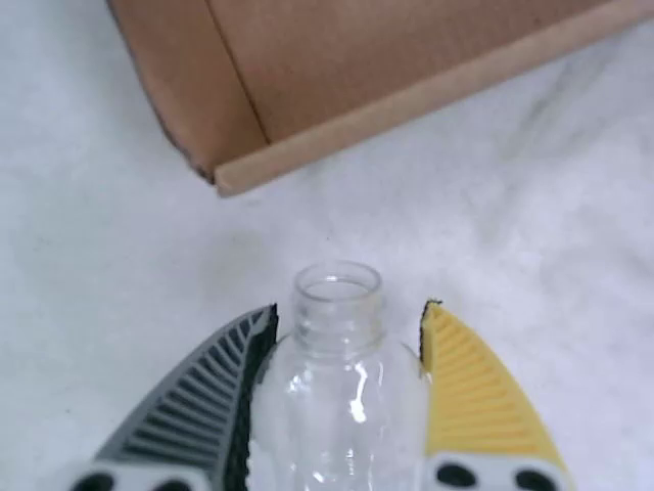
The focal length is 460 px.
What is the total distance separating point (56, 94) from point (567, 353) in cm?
16.6

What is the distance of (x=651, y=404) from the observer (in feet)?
0.440

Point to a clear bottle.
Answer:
(336,410)

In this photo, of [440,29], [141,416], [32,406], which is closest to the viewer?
[141,416]

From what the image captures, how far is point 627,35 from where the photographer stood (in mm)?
117

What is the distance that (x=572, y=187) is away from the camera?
126 millimetres

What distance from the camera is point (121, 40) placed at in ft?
0.426

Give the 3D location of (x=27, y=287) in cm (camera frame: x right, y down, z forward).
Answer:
(-9.5, 1.3, 14.6)

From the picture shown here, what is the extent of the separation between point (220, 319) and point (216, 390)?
0.050 metres

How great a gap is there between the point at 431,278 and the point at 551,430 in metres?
0.058

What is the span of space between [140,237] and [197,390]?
0.064m

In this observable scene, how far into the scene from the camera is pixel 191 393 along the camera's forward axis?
0.300ft

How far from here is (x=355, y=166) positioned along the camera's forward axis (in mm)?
130

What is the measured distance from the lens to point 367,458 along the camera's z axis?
91mm

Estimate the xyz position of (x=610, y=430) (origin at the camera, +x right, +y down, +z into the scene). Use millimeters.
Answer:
(84, 54, 137)

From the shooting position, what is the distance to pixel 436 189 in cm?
12.9

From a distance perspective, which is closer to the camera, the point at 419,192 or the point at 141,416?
the point at 141,416

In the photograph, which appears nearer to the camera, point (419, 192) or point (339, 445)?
point (339, 445)
